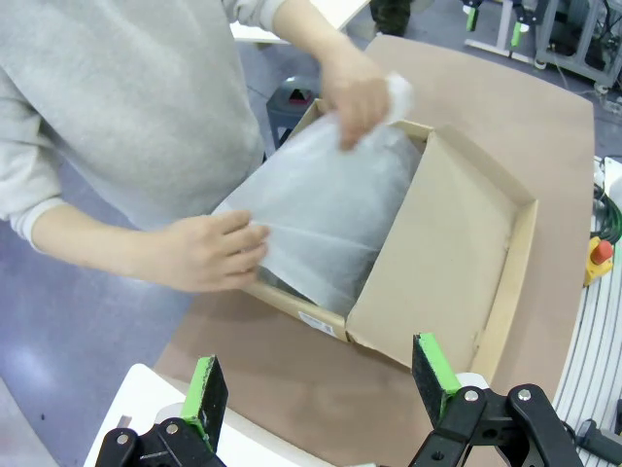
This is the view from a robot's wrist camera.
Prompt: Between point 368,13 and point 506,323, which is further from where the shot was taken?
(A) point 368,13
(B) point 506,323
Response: (A) point 368,13

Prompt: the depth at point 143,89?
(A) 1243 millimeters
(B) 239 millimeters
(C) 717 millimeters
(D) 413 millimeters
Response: (D) 413 millimeters

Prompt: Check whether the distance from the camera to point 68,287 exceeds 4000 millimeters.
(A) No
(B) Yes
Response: (A) No

